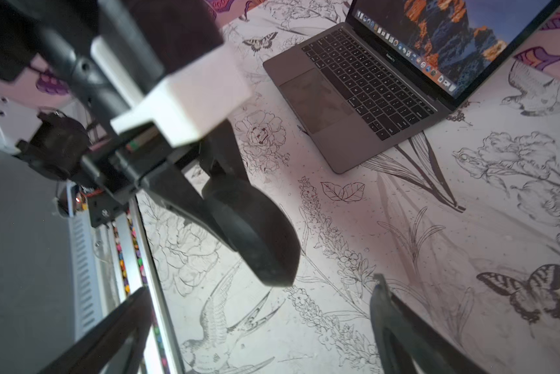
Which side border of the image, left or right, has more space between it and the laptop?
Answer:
Left
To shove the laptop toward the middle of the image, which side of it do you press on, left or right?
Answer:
Right
